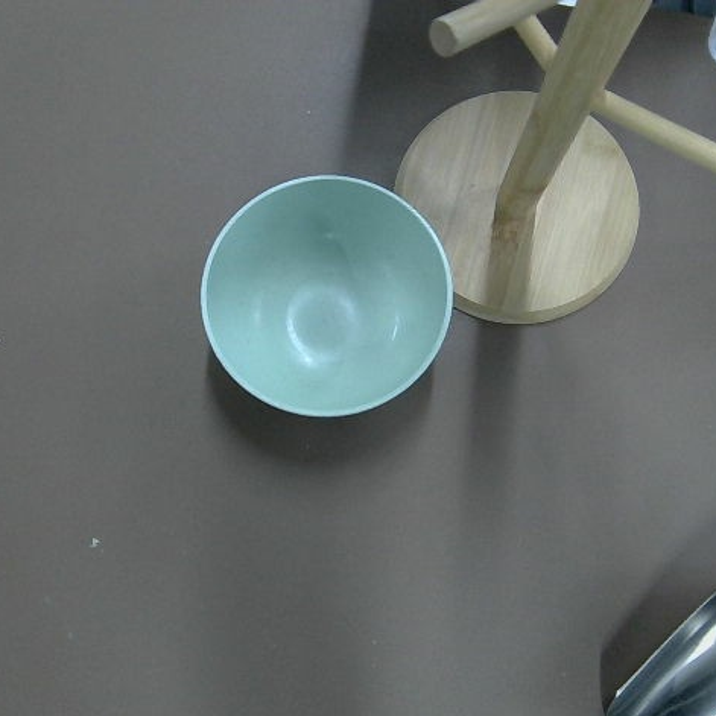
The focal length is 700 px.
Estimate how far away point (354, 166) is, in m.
0.453
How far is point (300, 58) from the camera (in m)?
0.470
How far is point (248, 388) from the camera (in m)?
0.365
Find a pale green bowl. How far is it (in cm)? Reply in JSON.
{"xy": [327, 280], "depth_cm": 42.7}
